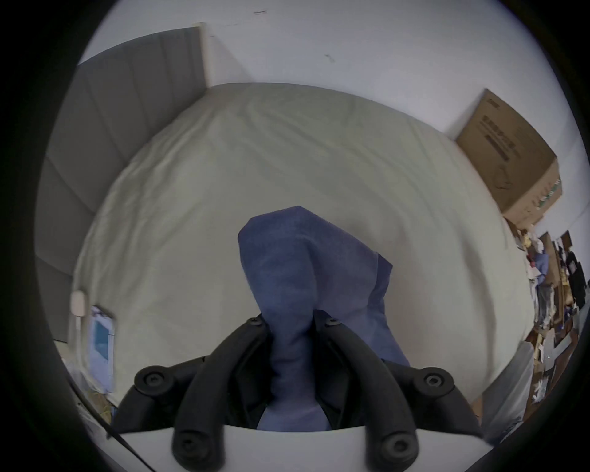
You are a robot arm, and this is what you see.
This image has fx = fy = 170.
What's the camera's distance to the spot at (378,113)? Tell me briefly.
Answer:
It's about 56.3 cm away.
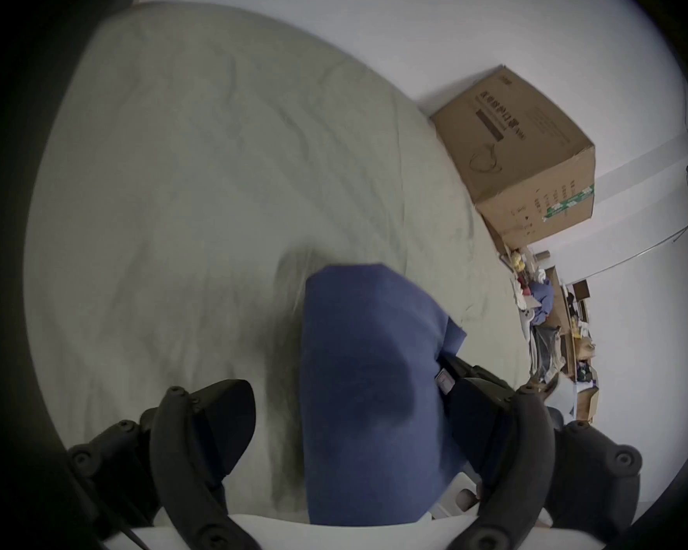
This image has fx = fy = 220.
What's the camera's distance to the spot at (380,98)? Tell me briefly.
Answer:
It's about 46.2 cm away.
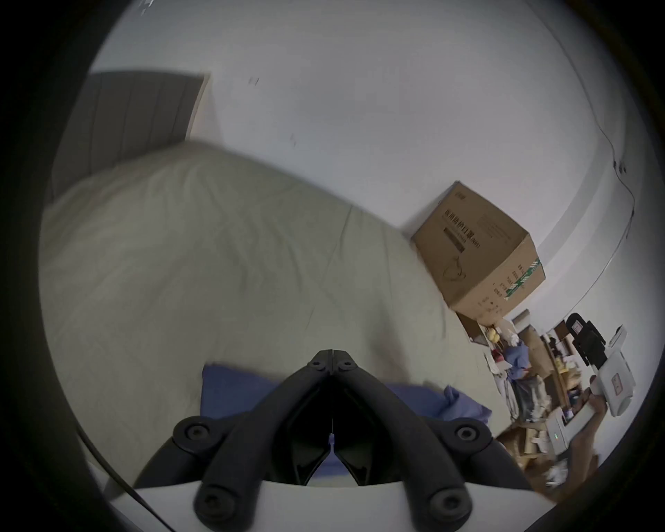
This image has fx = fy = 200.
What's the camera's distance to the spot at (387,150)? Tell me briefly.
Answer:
It's about 89.2 cm away.
